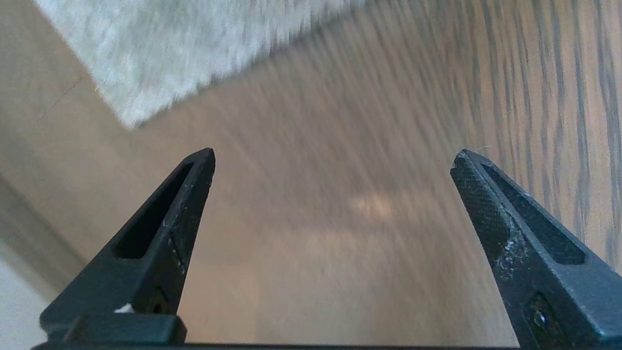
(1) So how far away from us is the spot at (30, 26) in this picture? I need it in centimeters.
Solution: Approximately 25.1 centimeters.
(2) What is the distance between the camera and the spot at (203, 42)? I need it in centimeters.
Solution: Approximately 17.5 centimeters.
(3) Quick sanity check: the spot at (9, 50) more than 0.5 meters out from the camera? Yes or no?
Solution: No.
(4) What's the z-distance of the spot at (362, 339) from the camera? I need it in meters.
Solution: Approximately 0.291 meters.
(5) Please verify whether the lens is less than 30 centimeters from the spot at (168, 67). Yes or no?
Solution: Yes.
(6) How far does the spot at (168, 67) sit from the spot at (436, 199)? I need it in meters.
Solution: Approximately 0.179 meters.
